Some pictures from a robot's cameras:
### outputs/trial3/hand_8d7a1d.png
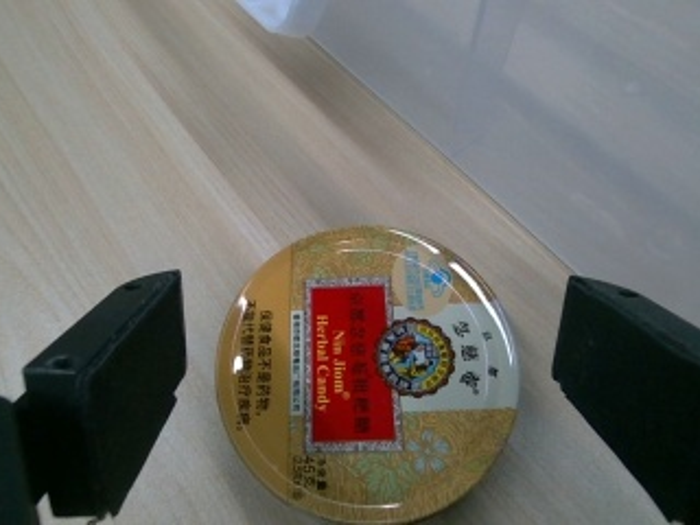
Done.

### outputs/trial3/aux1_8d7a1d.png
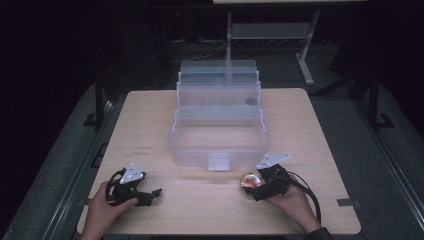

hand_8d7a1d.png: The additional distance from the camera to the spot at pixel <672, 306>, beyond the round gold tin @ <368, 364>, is 28 mm.
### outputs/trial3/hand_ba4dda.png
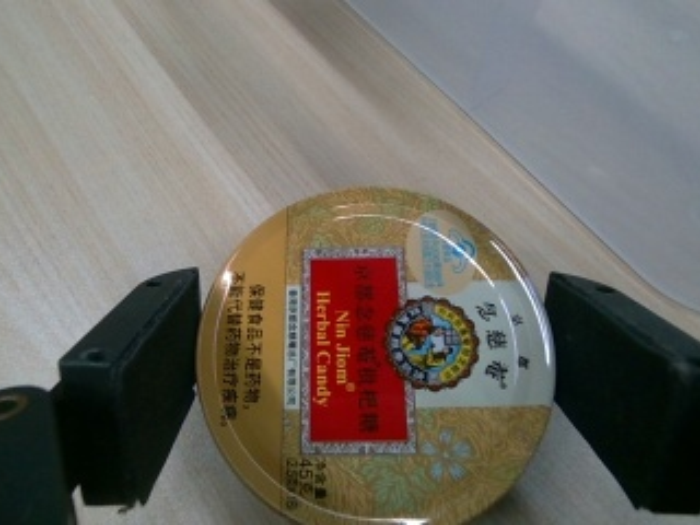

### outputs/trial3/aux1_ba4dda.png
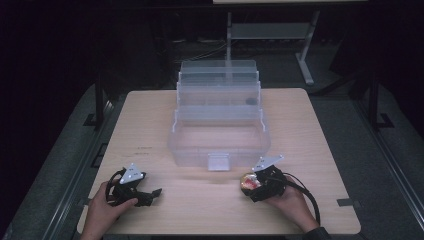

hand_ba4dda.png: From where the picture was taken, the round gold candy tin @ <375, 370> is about 92 mm away.
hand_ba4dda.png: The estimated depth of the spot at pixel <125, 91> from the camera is 144 mm.
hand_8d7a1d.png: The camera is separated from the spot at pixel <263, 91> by 176 mm.
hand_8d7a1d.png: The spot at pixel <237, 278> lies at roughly 144 mm from the camera.
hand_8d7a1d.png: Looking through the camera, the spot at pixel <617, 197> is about 154 mm away.
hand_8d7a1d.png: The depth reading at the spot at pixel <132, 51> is 187 mm.
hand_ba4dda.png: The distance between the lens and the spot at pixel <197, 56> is 149 mm.
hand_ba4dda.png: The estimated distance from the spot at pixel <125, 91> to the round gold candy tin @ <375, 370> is 118 mm.
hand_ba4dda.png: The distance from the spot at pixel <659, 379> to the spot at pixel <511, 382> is 27 mm.
